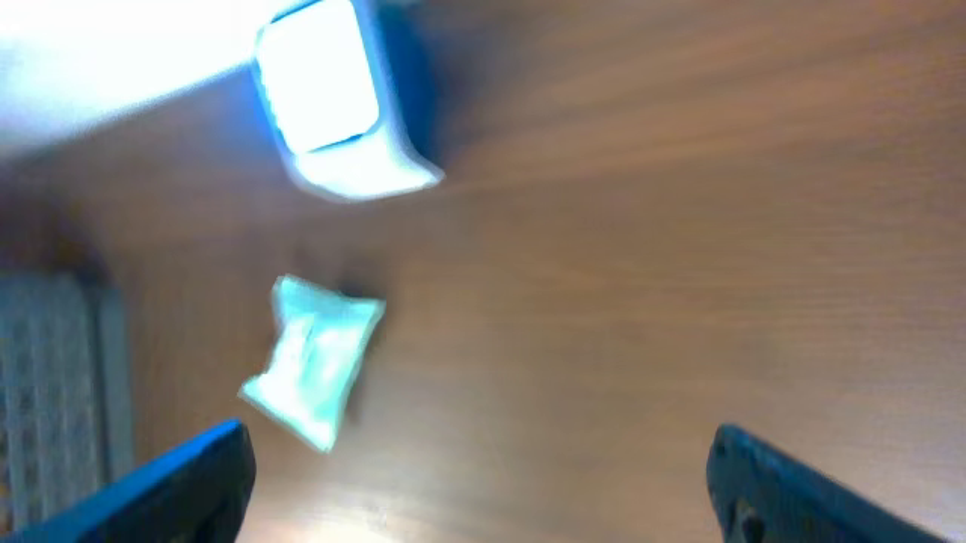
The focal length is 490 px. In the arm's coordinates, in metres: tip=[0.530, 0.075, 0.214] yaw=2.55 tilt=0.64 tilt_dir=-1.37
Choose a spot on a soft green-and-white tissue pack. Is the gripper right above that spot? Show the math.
Soft green-and-white tissue pack: pixel (326, 319)
Spot straight below the gripper: (655, 329)
Error right in the picture ≈ -0.230 m
Error up in the picture ≈ -0.002 m
Picture right, in the arm's axes = (cos(yaw), sin(yaw)) = (cos(2.55), sin(2.55)) = (-0.830, 0.558)
Picture up, in the arm's axes = (-sin(yaw), cos(yaw)) = (-0.558, -0.830)
Move = error right · picture right + error up · picture up = -0.230 · (-0.830, 0.558) + (-0.002) · (-0.558, -0.830) = (0.192, -0.127) m
Target = tip + move = (0.530, 0.075) + (0.192, -0.127) = (0.722, -0.052) m
Length of the move = √(0.192² + (-0.127)²) = 0.230 m
Lined up (within 0.02 m)? 0.230 ≥ 0.02, so no
